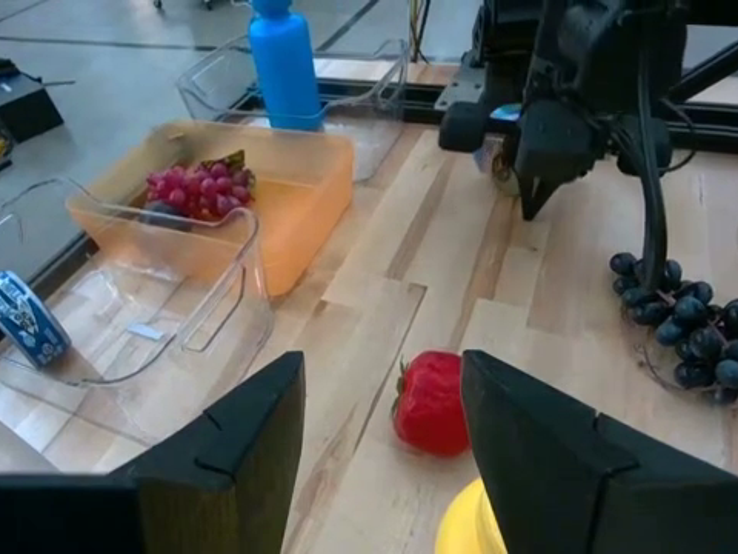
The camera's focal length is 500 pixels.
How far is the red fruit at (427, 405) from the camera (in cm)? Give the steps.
Physical size ~ 6.5 cm
Edges: (422, 352), (433, 455)
Size in pixels = sqrt((433 - 422)**2 + (455 - 352)**2) = 104 px
Distance = focal length * physical size / size in pixels = 500 * 6.5 / 104 = 31.2 cm
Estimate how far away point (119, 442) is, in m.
0.377
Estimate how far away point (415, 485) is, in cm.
32.5
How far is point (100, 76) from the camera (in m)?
3.320
